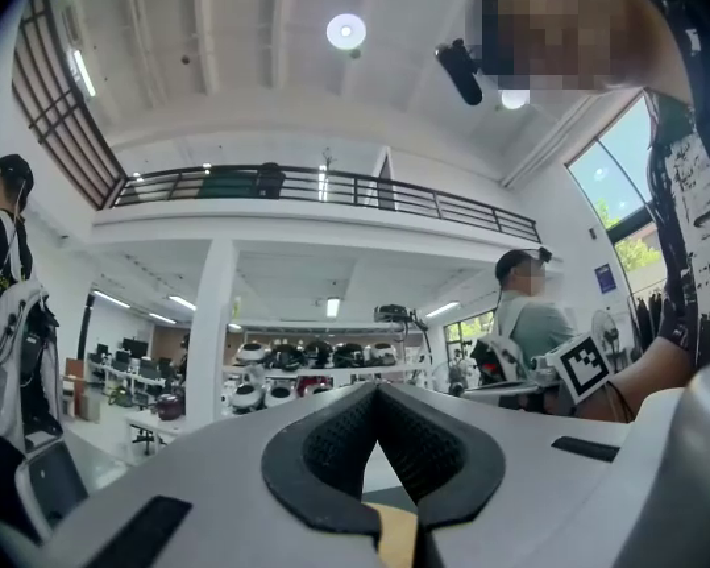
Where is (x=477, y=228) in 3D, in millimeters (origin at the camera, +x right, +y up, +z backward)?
(1663, 770, -2378)

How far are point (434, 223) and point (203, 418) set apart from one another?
306.9 centimetres

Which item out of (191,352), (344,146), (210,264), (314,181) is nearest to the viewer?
(191,352)

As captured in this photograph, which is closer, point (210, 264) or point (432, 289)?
point (210, 264)

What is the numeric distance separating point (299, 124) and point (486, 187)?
397.8cm

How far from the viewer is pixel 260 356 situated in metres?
1.681

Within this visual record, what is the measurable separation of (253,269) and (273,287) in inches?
27.72

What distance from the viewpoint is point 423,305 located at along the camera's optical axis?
4580 mm

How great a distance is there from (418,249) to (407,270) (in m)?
0.925

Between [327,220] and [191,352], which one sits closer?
[191,352]

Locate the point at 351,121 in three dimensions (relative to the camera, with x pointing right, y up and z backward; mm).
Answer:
(-124, 3067, -3167)

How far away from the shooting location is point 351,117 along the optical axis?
3.178 meters

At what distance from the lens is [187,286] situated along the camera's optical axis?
323.6 cm

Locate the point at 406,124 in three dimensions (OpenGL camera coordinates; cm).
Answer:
(100.6, 332.8, -339.8)

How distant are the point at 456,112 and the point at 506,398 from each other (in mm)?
5312

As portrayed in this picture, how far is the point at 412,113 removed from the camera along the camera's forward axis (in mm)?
3383

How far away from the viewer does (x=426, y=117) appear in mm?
3419

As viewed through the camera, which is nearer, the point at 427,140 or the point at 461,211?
the point at 461,211

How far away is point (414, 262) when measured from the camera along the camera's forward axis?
91.92 inches

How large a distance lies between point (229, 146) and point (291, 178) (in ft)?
11.123

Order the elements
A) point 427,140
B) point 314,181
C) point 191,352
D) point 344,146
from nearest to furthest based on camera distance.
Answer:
point 191,352, point 314,181, point 427,140, point 344,146

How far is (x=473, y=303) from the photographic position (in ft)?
16.936

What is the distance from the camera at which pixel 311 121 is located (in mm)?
3021
